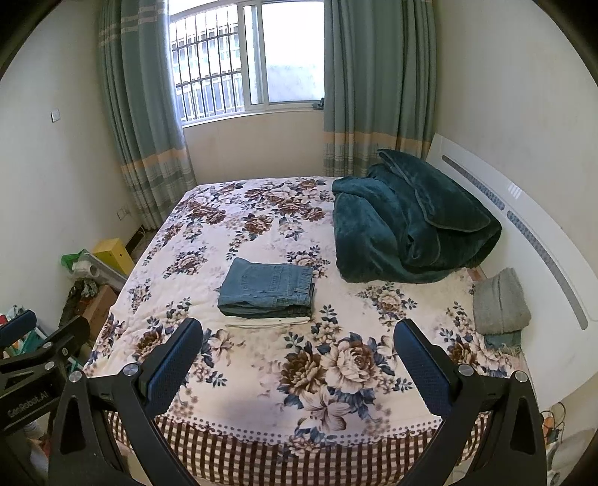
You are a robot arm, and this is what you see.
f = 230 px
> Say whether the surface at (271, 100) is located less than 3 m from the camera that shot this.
Yes.
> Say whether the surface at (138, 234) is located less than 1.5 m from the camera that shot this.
No.
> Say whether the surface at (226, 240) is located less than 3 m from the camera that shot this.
Yes.
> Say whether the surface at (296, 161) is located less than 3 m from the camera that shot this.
Yes.
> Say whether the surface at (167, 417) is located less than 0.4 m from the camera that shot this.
No.
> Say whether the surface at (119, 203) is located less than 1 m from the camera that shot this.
No.
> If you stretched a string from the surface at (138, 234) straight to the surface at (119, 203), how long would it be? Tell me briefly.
I get 0.46 m.
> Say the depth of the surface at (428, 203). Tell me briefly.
The surface at (428, 203) sits about 0.84 m away.
